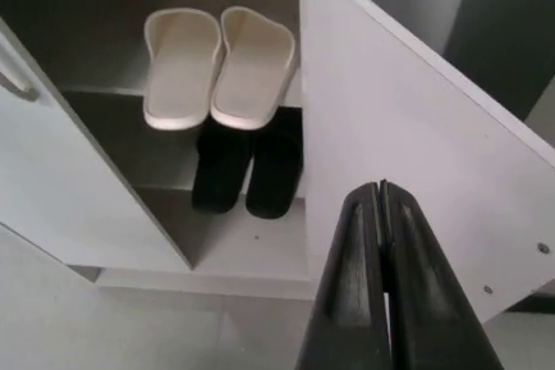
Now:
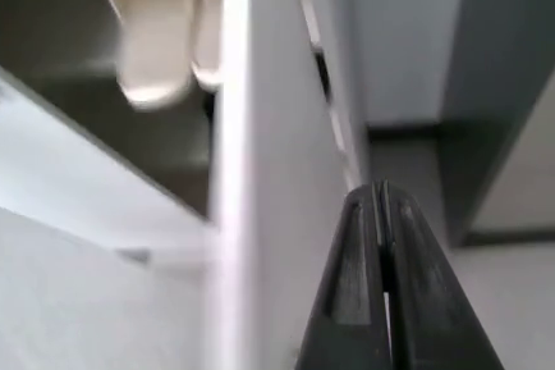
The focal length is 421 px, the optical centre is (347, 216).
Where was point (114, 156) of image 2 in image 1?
[114, 171]
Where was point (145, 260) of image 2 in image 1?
[94, 279]
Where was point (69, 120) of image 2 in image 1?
[87, 133]
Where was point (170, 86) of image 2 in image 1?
[189, 120]
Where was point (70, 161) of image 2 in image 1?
[72, 169]
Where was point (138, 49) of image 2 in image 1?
[165, 84]
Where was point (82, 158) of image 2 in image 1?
[85, 167]
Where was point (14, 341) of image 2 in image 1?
out of view
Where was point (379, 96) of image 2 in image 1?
hidden
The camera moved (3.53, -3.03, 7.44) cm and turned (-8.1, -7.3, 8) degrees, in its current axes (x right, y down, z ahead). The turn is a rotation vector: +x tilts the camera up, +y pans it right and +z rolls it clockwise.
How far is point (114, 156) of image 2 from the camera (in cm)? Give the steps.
Match in image 1: (114, 171)
Lens distortion: small
Without the rotation = (114, 171) rotated by (8.1, 7.3, -8) degrees = (168, 143)
Shift in x = 168 - 114 = 54 px
Pixels from centre = 168 - 347 = -179 px
Depth = (focal length × move right - pixels from centre × move ahead) / shift = (421 × 3.53 - (-179) × 7.44) / 54 = (1486.13 - (-1331.76)) / 54 = 2817.89 / 54 = 52.2 cm
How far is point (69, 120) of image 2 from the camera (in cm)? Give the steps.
Match in image 1: (87, 133)
Lens distortion: small
Without the rotation = (87, 133) rotated by (8.1, 7.3, -8) degrees = (137, 110)
Shift in x = 137 - 69 = 68 px
Pixels from centre = 137 - 347 = -210 px
Depth = (focal length × move right - pixels from centre × move ahead) / shift = (421 × 3.53 - (-210) × 7.44) / 68 = (1486.13 - (-1562.4)) / 68 = 3048.53 / 68 = 44.8 cm
